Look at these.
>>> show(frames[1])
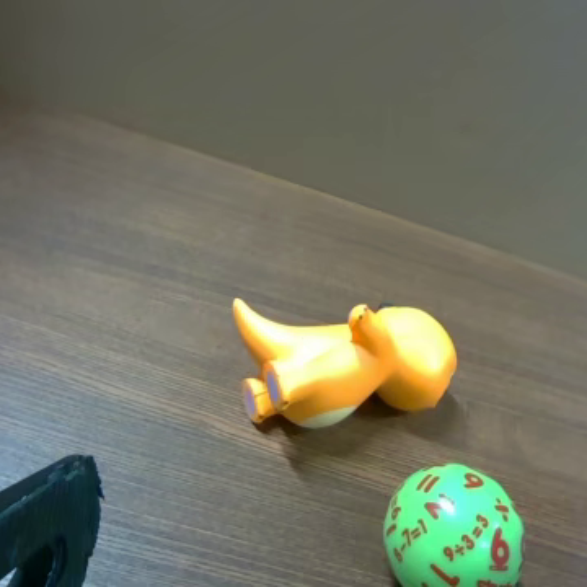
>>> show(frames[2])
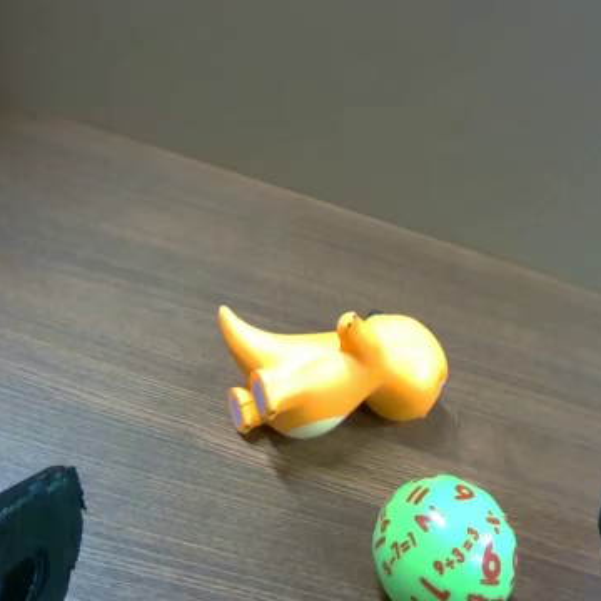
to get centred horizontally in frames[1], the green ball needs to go left.
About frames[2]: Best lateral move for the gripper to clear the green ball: left.
